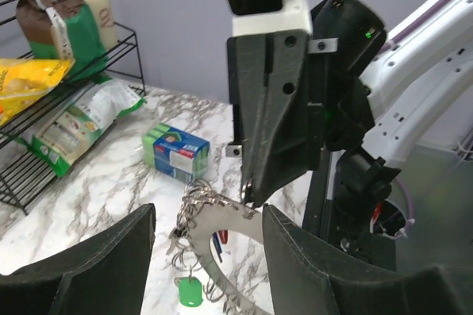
What is the remaining forward travel for the fingers to reach the blue-green sponge packet? No need to be exact.
Answer: ~32 cm
Compared with the jaws, is the blue-green sponge packet on the left or the right?
Answer: left
